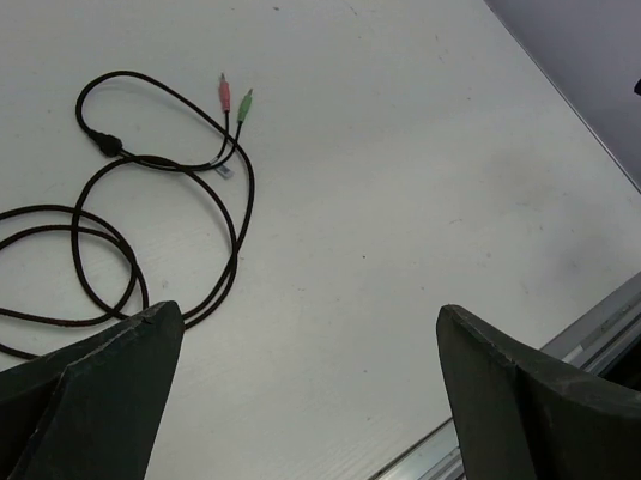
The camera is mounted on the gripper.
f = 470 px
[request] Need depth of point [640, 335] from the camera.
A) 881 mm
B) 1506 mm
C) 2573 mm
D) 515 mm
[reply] D
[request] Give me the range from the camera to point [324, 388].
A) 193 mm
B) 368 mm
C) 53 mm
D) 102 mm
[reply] B
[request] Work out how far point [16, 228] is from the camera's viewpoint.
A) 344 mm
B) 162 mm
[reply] A
